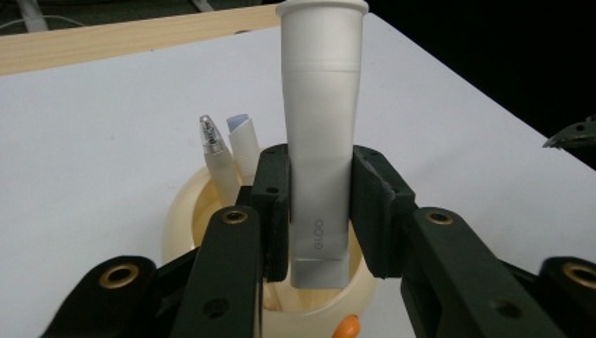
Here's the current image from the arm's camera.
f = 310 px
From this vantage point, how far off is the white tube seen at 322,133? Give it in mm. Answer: 86 millimetres
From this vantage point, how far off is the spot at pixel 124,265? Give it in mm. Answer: 62 millimetres
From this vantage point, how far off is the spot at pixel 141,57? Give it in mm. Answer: 331 millimetres
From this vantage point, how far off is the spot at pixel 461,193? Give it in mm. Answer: 318 millimetres
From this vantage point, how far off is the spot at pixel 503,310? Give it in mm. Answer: 50 millimetres
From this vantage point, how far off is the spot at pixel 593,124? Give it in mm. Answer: 157 millimetres
